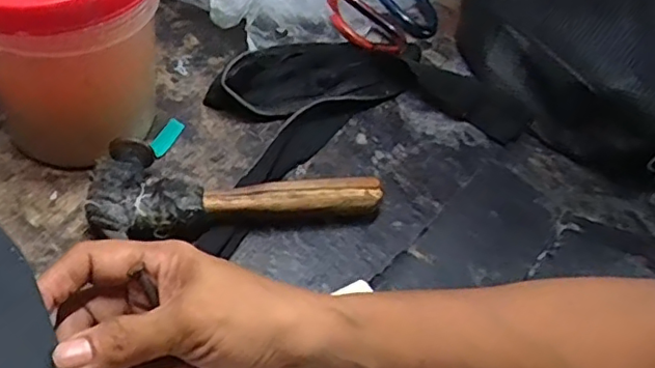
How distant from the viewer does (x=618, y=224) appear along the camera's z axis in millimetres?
466

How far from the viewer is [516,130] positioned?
1.665ft

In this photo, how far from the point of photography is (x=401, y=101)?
511 mm

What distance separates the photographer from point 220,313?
261 millimetres

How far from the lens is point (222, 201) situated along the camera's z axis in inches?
15.28

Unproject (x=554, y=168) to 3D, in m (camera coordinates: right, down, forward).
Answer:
(0.175, -0.013, 0.490)

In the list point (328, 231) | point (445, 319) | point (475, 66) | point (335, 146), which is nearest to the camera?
point (445, 319)

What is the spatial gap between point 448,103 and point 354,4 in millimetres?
133

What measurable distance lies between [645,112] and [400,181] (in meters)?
0.175

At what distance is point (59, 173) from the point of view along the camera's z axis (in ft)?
1.332

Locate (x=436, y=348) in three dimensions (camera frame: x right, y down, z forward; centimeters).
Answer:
(5.1, 7.8, 30.0)

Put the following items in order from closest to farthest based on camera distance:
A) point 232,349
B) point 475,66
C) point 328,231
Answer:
point 232,349 → point 328,231 → point 475,66

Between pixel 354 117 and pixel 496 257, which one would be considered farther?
pixel 354 117

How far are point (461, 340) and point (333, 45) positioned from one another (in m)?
0.307

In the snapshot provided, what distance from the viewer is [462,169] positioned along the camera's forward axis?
0.476 meters

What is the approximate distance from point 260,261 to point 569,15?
0.324 meters

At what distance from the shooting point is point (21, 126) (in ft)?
1.283

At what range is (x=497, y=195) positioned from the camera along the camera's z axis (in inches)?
18.22

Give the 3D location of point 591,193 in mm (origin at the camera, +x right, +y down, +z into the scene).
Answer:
(197, 6, 479)

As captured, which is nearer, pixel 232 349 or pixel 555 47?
pixel 232 349

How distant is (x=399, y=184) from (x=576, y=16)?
0.203m

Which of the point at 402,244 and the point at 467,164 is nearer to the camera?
the point at 402,244

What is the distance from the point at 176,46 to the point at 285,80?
0.346 feet
